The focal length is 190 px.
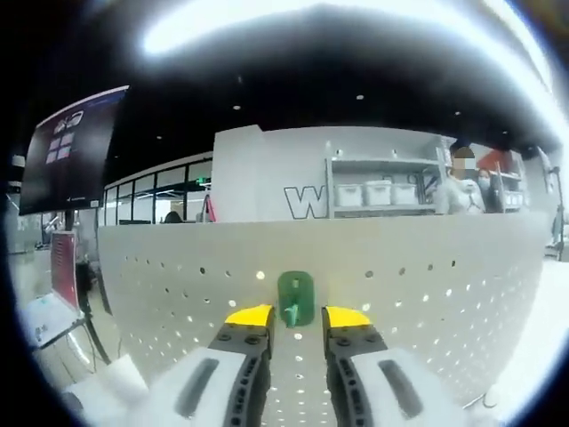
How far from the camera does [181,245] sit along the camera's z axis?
0.137 meters

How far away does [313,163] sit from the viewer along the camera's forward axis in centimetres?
264.1

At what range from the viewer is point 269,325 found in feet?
0.274

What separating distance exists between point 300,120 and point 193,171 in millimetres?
2512

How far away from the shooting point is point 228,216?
2.597 meters

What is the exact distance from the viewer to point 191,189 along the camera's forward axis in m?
3.514

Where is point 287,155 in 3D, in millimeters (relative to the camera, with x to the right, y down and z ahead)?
(-114, -939, 2687)

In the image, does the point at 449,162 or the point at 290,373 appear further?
the point at 449,162

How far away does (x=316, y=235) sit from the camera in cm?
12.3

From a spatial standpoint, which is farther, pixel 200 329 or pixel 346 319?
pixel 200 329

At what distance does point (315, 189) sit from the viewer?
2.622m

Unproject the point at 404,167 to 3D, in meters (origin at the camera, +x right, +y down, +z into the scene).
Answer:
(1.449, -0.672, 2.126)

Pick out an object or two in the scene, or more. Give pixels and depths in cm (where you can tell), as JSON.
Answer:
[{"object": "dark screen", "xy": [76, 151]}, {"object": "mounting plate", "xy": [427, 294], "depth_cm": 11.1}, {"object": "green hook", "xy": [295, 298], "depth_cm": 12.3}]

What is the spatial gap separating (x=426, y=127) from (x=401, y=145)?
675mm

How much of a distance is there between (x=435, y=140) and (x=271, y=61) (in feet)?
7.981

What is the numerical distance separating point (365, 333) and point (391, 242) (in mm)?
68

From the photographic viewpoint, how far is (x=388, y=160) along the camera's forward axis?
1.940 metres

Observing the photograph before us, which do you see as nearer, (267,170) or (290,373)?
(290,373)
